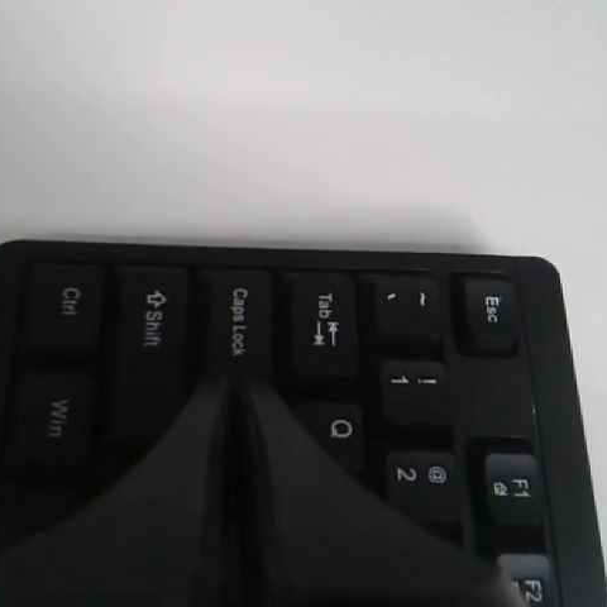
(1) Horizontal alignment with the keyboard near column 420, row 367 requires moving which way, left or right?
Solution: Right
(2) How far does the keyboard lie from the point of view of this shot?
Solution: 13.6 cm
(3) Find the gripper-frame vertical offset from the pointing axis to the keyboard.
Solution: 0.8 cm up
